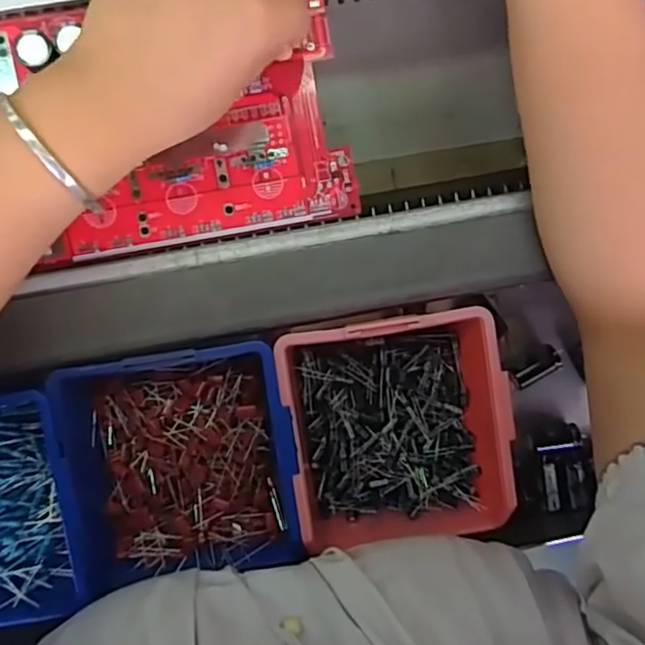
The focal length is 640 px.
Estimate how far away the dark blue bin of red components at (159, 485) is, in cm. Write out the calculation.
Edge pixels: (67, 483), (293, 443)
Actual size ≈ 12.5 cm
Size in the image = √((293 - 67)² + (483 - 443)²) = 230 px
Depth = focal length · actual size / size in the image = 640 · 12.5 / 230 = 34.8 cm
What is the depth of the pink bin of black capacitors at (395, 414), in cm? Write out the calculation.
Edge pixels: (295, 445), (512, 414)
Actual size ≈ 12.3 cm
Size in the image = √((512 - 295)² + (445 - 414)²) = 219 px
Depth = focal length · actual size / size in the image = 640 · 12.3 / 219 = 35.9 cm
